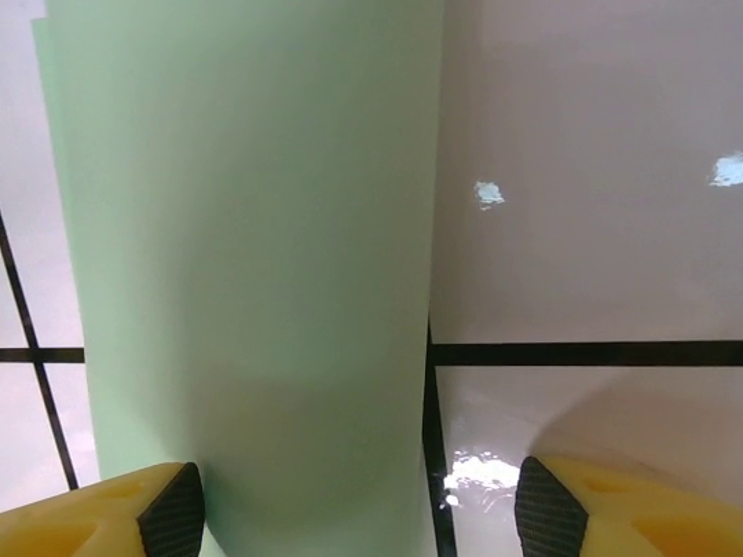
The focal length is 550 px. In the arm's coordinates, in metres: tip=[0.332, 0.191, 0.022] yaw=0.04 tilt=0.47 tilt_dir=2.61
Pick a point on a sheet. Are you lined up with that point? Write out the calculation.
Sheet: at (252, 227)
Where the gripper would land: (379, 459)
Gap right in the image ~ -0.022 m
Gap up in the image ~ 0.044 m
Image right, in the arm's axes = (cos(yaw), sin(yaw)) = (cos(0.04), sin(0.04)) = (0.999, 0.040)
Image up, in the arm's axes = (-sin(yaw), cos(yaw)) = (-0.040, 0.999)
Move = gap right * image right + gap up * image up = -0.022 * (0.999, 0.040) + 0.044 * (-0.040, 0.999) = (-0.024, 0.043) m
New position = tip + move = (0.332, 0.191) + (-0.024, 0.043) = (0.308, 0.234) m
Distance to move = sqrt((-0.024)**2 + 0.043**2) = 0.049 m
Lined up (within 0.02 m)? 0.049 >= 0.02, so no
